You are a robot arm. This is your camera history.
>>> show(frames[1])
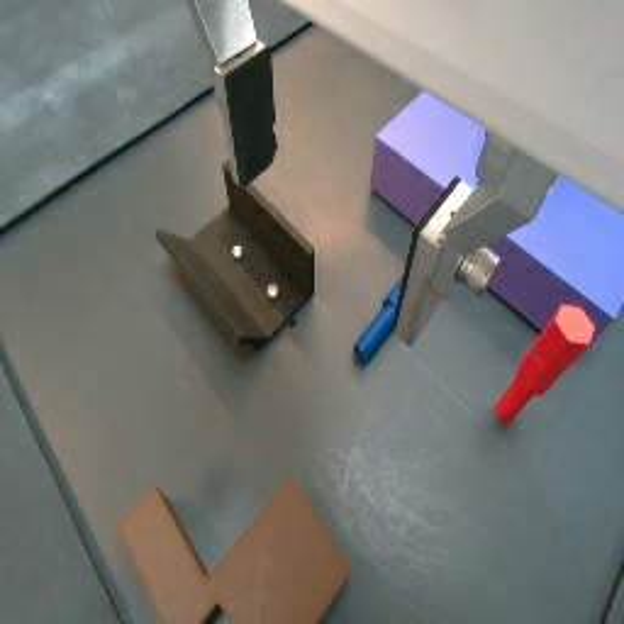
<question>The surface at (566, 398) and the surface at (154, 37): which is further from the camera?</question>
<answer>the surface at (154, 37)</answer>
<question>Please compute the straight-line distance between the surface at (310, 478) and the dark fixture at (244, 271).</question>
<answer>about 15.7 cm</answer>
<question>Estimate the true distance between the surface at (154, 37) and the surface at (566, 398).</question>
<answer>about 51.8 cm</answer>
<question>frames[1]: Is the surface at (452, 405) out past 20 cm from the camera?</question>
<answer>yes</answer>
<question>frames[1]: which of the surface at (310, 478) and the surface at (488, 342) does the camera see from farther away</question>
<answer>the surface at (488, 342)</answer>
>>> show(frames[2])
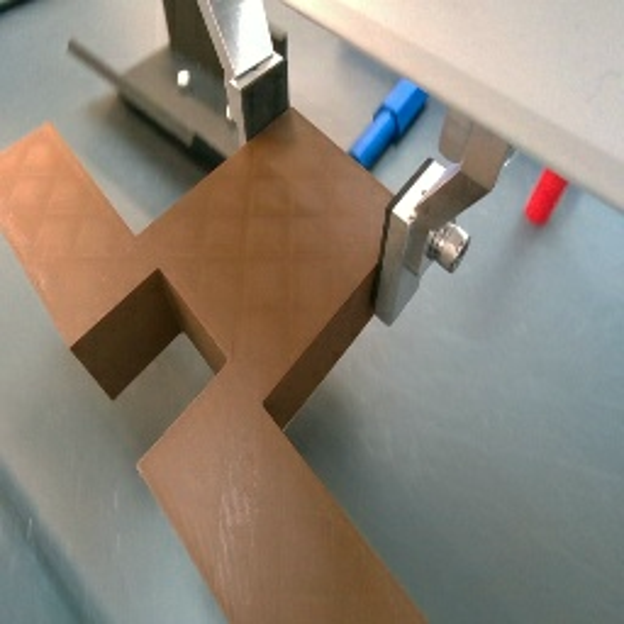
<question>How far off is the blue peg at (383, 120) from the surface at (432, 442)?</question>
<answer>about 16.5 cm</answer>
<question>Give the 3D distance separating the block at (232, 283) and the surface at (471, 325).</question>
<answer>about 14.2 cm</answer>
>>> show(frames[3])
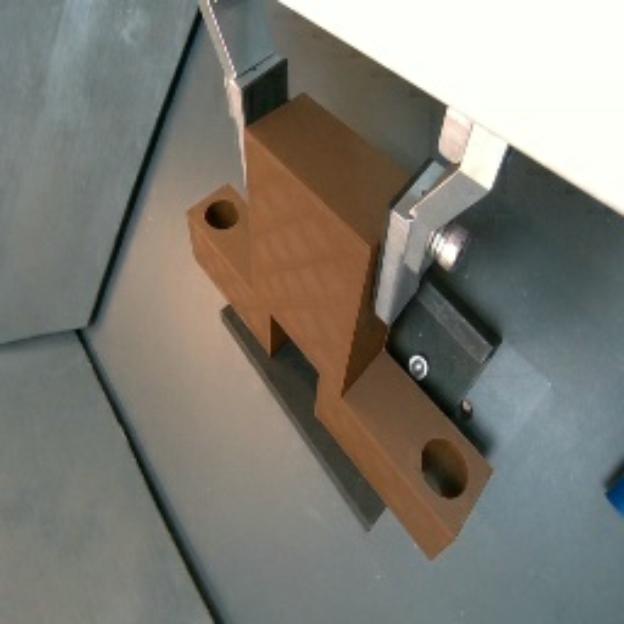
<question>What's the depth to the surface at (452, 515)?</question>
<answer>about 14.4 cm</answer>
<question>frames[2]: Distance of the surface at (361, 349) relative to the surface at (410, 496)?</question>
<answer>about 5.9 cm</answer>
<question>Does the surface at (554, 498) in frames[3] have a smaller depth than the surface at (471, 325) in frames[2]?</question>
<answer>yes</answer>
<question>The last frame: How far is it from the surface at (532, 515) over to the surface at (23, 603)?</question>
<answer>about 32.9 cm</answer>
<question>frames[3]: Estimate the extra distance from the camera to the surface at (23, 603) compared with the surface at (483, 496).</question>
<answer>about 8.4 cm</answer>
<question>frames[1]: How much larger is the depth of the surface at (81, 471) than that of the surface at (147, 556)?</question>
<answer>about 5.3 cm</answer>
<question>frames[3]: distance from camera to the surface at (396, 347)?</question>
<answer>about 19.8 cm</answer>
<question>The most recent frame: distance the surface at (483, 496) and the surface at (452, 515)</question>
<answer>about 5.1 cm</answer>
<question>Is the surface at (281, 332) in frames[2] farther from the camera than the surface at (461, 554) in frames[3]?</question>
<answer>no</answer>
